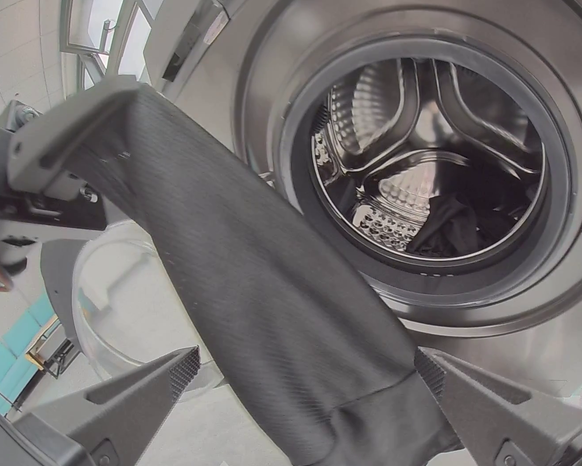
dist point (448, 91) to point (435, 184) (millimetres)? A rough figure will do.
204 millimetres
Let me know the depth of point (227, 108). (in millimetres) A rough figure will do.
268 millimetres
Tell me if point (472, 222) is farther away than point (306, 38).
yes
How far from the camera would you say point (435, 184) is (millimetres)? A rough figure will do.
452 millimetres
